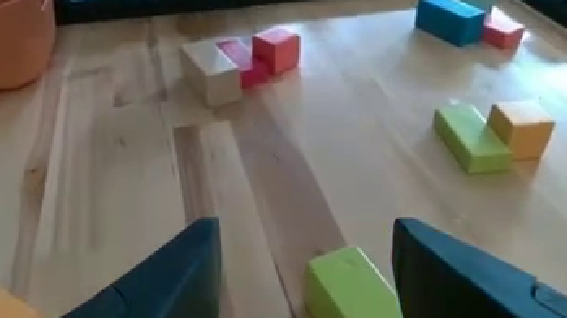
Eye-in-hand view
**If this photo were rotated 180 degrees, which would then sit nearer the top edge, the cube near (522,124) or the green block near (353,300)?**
the green block

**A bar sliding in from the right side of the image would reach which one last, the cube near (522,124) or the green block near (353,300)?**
the green block

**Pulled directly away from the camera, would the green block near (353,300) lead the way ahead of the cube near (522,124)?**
no

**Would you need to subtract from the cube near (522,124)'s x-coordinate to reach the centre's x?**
yes

